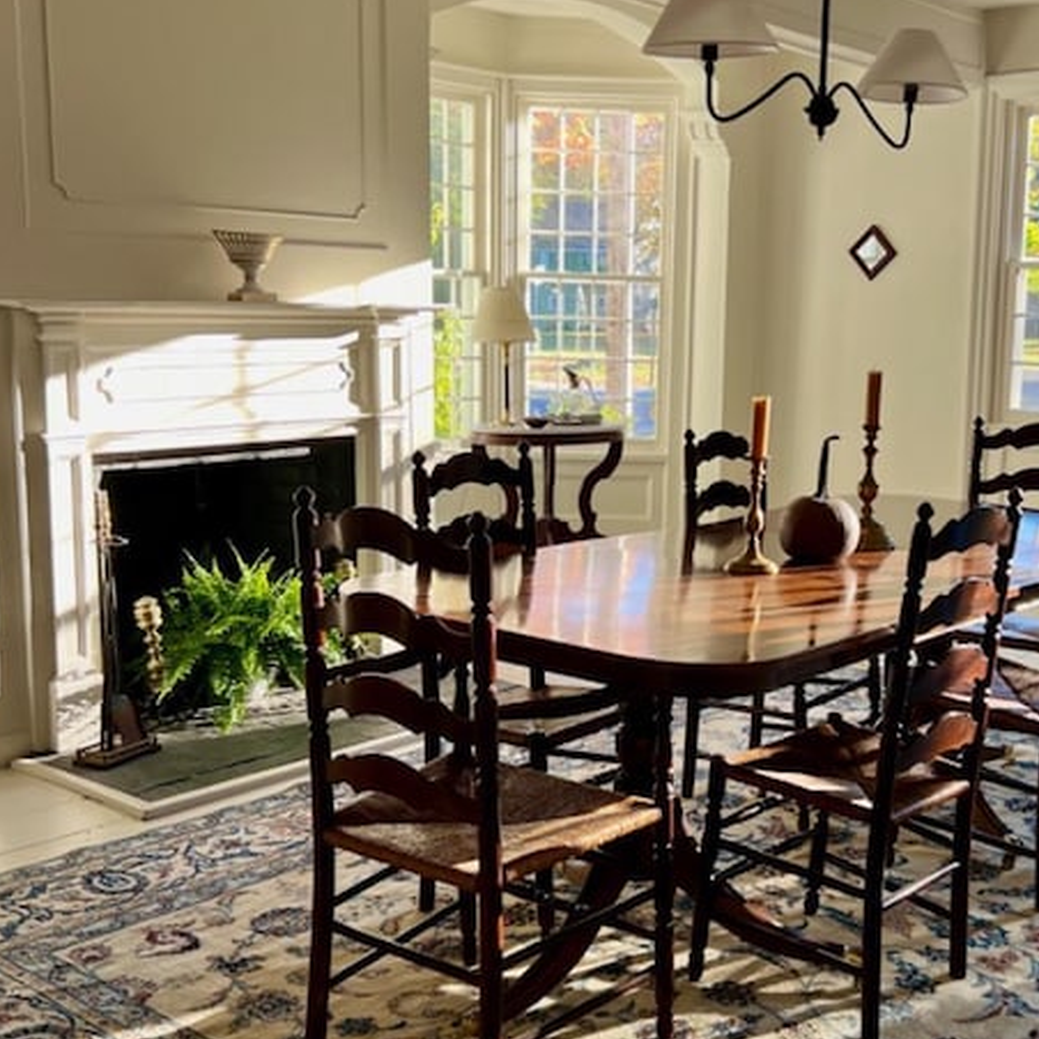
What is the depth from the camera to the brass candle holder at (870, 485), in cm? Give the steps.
Edges: (875, 410), (874, 554)
Actual size parallel to the image plane ≈ 40.0 cm
Size in pixels = √((875 - 874)² + (554 - 410)²) = 144 px
Focal length ≈ 1420 px
Depth = focal length × actual size / size in pixels = 1420 × 40.0 / 144 = 394.4 cm
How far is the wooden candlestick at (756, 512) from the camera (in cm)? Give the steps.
Edges: (753, 464), (762, 576)
Actual size parallel to the image plane ≈ 27.3 cm
Size in pixels = √((762 - 753)² + (576 - 464)²) = 112 px
Depth = focal length × actual size / size in pixels = 1420 × 27.3 / 112 = 346.1 cm
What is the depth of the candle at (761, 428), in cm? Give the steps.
Edges: (762, 396), (758, 461)
Actual size parallel to the image plane ≈ 15.4 cm
Size in pixels = √((762 - 758)² + (461 - 396)²) = 65 px
Depth = focal length × actual size / size in pixels = 1420 × 15.4 / 65 = 336.4 cm
